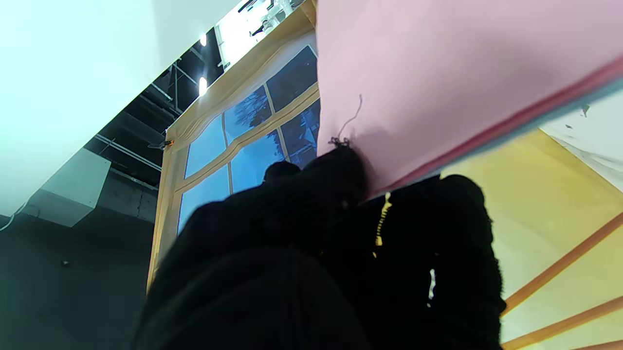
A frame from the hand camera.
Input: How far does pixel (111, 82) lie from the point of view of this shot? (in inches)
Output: 45.8in
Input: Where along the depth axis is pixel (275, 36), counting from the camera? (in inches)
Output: 43.0in
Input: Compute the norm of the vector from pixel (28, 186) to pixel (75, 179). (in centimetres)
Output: 71.4cm
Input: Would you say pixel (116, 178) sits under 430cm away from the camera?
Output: yes
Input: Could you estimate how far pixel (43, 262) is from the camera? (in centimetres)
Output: 204.8cm
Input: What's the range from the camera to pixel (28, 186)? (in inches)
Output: 56.3in
